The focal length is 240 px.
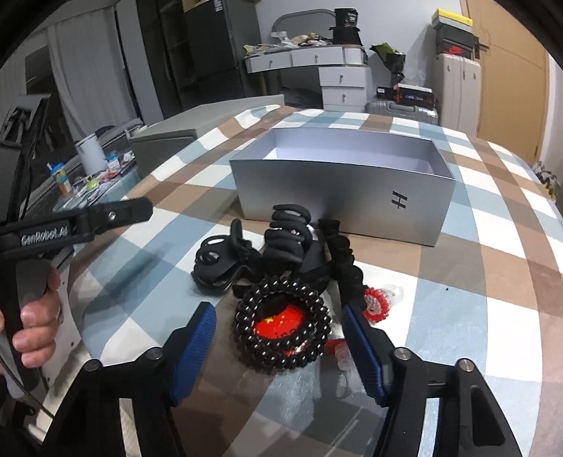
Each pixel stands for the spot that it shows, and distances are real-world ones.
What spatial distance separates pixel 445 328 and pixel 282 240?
0.399 feet

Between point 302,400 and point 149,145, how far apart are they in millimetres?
704

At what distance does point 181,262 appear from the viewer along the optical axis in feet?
0.641

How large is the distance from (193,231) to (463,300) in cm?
24.9

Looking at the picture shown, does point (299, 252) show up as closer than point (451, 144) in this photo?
Yes

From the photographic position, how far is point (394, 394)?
5.0 cm

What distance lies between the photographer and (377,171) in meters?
0.151

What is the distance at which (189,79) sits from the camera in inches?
77.36

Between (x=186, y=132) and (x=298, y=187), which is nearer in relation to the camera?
(x=298, y=187)

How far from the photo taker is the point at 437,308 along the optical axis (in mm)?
126

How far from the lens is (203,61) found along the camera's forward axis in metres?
1.692

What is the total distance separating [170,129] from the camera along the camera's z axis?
521mm

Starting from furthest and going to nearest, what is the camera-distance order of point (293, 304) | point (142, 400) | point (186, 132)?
1. point (186, 132)
2. point (293, 304)
3. point (142, 400)

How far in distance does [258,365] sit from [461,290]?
151mm

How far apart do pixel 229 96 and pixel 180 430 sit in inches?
88.77

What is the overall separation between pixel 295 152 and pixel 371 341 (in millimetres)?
235

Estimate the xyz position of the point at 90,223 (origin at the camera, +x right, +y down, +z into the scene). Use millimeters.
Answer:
(-104, -5, 97)

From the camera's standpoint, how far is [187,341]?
75 mm

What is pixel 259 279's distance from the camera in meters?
0.157

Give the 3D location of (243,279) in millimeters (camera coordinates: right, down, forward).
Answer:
(-27, 35, 161)

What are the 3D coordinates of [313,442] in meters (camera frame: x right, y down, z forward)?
(0.016, 0.105, 0.079)

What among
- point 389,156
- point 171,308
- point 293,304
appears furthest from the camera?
point 389,156

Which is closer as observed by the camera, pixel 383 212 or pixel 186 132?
pixel 383 212
